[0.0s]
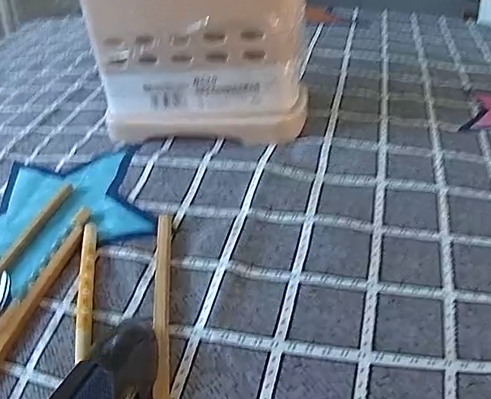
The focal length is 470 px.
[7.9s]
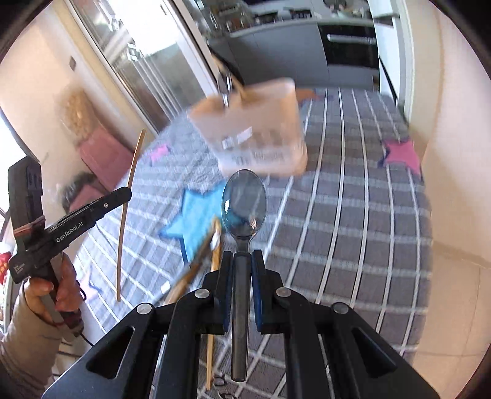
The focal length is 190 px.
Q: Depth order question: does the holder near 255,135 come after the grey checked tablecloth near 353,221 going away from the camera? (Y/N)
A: Y
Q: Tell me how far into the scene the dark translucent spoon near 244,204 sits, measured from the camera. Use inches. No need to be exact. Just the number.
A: 5
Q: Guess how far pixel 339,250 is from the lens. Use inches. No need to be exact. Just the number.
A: 8
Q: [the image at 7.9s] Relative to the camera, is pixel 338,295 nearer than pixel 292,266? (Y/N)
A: Y
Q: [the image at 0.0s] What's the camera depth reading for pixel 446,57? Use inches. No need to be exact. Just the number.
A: 18
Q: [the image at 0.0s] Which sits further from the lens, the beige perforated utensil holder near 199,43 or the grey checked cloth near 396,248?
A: beige perforated utensil holder
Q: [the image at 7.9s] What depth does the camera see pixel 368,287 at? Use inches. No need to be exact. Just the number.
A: 6
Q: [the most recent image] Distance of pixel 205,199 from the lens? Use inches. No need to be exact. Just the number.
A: 13
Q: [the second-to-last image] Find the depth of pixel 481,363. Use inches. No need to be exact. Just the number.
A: 7
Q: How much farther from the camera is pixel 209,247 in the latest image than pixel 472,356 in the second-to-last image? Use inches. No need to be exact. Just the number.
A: 3
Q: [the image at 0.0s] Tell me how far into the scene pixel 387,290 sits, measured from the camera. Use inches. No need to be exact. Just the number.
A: 9
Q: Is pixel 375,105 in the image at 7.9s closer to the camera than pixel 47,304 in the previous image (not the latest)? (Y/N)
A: N
